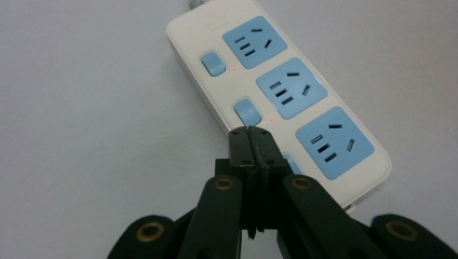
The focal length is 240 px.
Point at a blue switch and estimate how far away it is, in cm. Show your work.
Location: (245, 110)
Endpoints: (240, 118), (255, 108)
Size in pixels = sqrt((255 - 240)**2 + (118 - 108)**2) = 18 px
Real size ~ 1.2 cm
Distance from the camera = focal length * real size / size in pixels = 240 * 1.2 / 18 = 16.0 cm
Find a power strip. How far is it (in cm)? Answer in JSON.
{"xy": [263, 89], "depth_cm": 15.0}
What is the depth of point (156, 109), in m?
0.18
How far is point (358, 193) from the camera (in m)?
0.13
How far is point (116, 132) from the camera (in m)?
0.17
